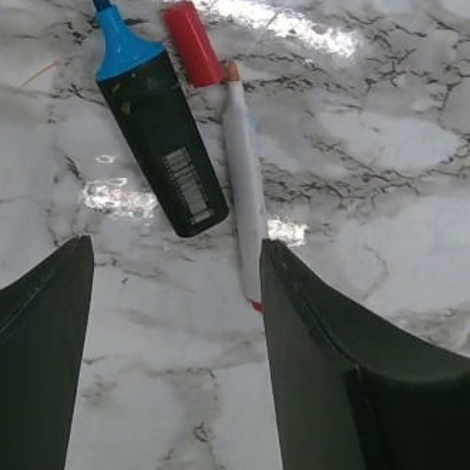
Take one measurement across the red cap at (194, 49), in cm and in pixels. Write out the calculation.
Real size ≈ 3.3 cm
Edges: (174, 3), (210, 85)
Apparent size = √((210 - 174)² + (85 - 3)²) = 90 px
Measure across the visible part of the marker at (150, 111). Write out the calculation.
Real size ≈ 2.7 cm
Edges: (119, 125), (186, 97)
Apparent size = √((186 - 119)² + (125 - 97)²) = 73 px
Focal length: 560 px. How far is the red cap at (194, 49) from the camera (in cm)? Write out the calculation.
Depth = focal length × real size / apparent size = 560 × 3.3 / 90 = 20.5 cm
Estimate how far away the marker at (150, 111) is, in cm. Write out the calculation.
Depth = focal length × real size / apparent size = 560 × 2.7 / 73 = 20.7 cm
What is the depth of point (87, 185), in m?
0.221
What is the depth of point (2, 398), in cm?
8.0
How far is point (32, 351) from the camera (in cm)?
9.4
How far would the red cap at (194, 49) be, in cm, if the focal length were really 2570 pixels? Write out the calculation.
Depth = focal length × real size / apparent size = 2570 × 3.3 / 90 = 94.2 cm
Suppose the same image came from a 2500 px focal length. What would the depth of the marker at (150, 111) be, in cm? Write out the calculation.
Depth = focal length × real size / apparent size = 2500 × 2.7 / 73 = 92.5 cm
